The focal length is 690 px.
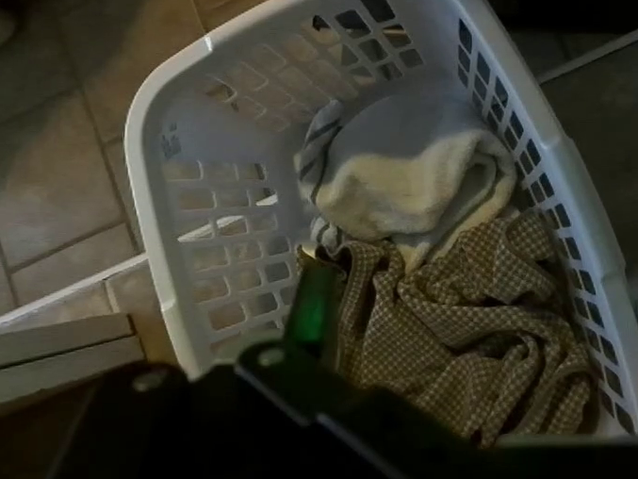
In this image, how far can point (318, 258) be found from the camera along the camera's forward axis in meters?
0.86

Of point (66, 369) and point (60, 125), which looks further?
point (60, 125)

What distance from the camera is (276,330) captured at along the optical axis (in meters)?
0.84

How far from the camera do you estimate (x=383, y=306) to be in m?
0.78

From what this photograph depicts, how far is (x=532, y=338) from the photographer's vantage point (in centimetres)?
72.9

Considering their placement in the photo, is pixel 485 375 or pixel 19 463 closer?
pixel 485 375

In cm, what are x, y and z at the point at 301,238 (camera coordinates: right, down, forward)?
(-2.2, -0.2, 90.2)

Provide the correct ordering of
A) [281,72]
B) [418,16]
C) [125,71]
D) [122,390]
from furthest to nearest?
[125,71] → [281,72] → [418,16] → [122,390]

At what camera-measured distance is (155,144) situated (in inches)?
28.47

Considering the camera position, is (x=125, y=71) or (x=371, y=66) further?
(x=125, y=71)

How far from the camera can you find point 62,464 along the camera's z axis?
9.9 centimetres

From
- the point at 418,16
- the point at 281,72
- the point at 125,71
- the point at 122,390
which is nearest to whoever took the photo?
the point at 122,390

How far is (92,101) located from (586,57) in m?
1.08

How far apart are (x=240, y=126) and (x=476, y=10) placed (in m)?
0.34

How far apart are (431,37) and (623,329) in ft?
1.23

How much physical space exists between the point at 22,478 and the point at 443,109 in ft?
2.13

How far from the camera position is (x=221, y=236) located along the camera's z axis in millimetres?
780

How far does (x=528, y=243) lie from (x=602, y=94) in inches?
8.99

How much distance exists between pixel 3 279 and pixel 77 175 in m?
0.29

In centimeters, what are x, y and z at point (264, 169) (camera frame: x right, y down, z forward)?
(-6.9, -9.2, 90.8)

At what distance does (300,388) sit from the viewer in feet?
0.37

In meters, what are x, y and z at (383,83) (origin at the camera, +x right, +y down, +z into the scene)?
(0.080, -0.194, 0.848)

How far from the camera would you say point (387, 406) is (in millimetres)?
98
